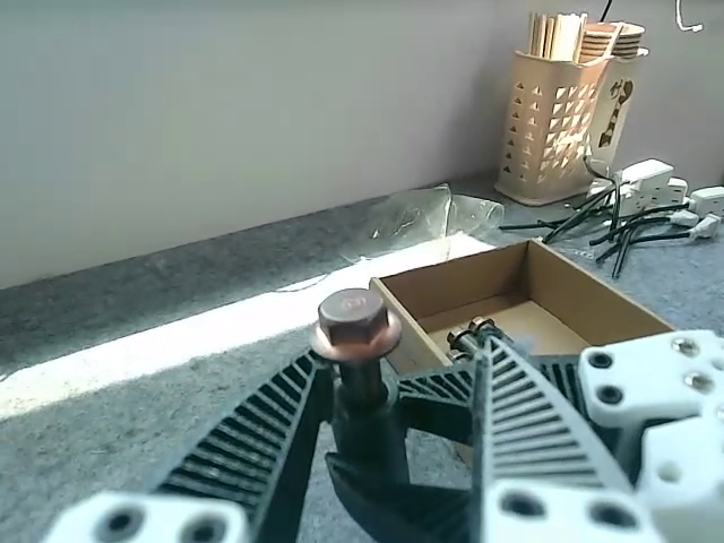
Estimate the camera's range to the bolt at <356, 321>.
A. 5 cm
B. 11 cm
B. 11 cm
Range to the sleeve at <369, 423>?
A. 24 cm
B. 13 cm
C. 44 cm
B. 13 cm
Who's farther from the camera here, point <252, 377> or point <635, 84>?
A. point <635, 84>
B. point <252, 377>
A. point <635, 84>
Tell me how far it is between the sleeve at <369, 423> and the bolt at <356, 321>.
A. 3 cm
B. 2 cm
A. 3 cm
